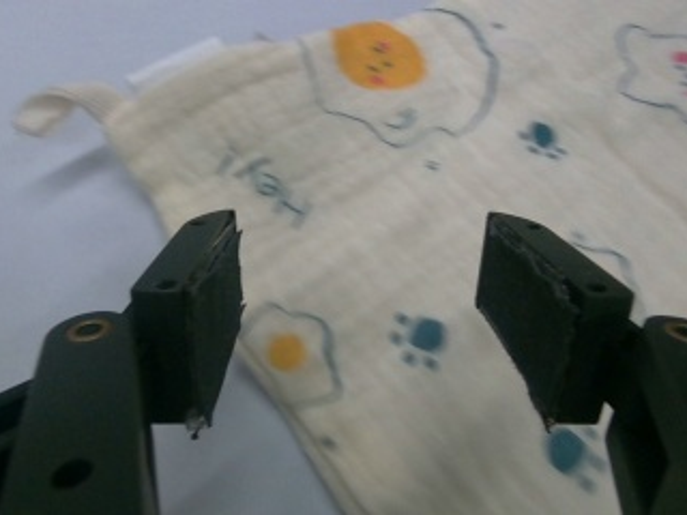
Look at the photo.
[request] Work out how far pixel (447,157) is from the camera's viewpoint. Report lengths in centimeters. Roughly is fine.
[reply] 16 cm
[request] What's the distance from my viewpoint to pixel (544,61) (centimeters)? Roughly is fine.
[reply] 18 cm
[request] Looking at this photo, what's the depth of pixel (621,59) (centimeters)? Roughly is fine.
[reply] 18 cm
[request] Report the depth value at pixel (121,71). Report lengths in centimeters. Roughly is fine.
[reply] 17 cm
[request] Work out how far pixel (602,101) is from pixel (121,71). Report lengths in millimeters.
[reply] 178 mm
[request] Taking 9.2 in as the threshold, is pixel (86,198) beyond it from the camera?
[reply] no
